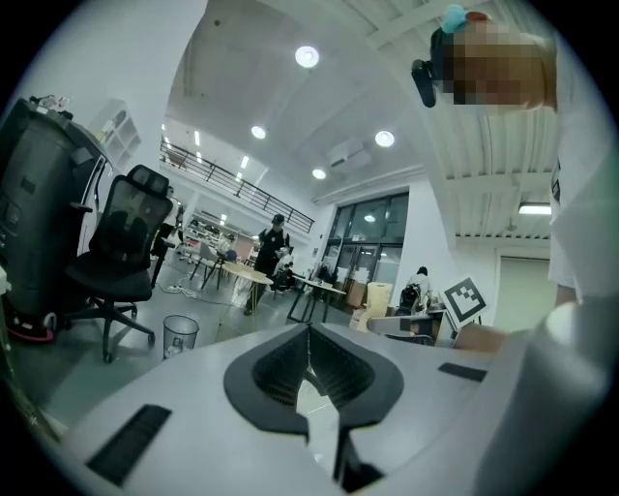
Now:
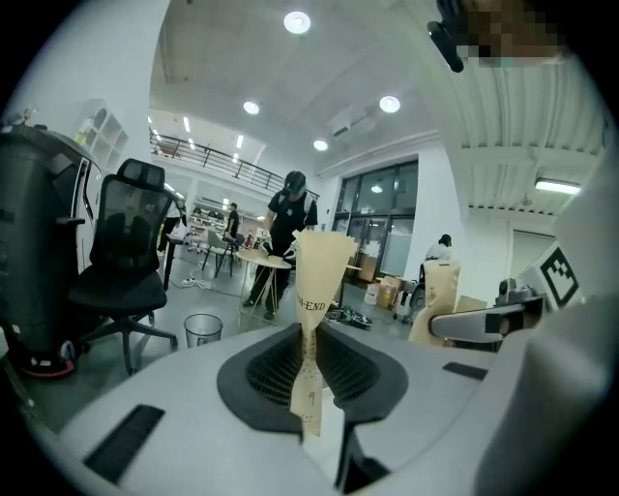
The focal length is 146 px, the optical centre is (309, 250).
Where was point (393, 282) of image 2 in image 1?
[379, 308]
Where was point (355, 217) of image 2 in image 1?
[346, 244]
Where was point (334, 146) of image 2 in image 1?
[331, 176]
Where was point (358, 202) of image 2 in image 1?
[350, 230]
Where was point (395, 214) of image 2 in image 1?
[385, 242]
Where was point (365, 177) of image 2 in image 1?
[358, 207]
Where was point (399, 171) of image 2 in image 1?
[391, 202]
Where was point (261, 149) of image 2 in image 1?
[264, 172]
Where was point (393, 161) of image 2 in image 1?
[385, 192]
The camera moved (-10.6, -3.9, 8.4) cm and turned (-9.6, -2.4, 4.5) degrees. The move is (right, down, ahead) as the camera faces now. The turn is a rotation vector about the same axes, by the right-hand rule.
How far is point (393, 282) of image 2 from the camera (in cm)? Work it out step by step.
Match in image 1: (379, 308)
Lens distortion: too large to triangulate
Estimated depth ≈ 315.1 cm
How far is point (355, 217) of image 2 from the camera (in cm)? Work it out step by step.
Match in image 1: (346, 244)
Lens distortion: small
Corrected for the turn = (346, 244) rotated by (9.6, 2.4, -4.5) degrees = (352, 216)
Parallax in x = 352 - 355 = -3 px, too small to triangulate
Estimated depth ≈ 538.7 cm
